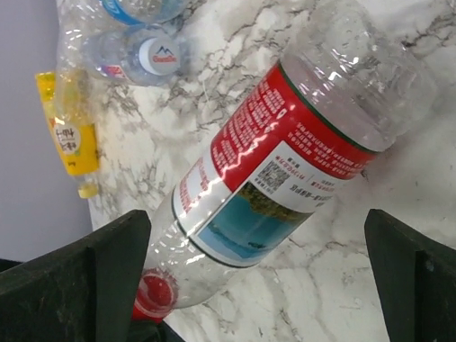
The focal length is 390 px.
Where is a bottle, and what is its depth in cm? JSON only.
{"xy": [344, 92], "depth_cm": 15.0}
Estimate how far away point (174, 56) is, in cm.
34.2
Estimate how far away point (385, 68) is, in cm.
15.1
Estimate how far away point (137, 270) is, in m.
0.135
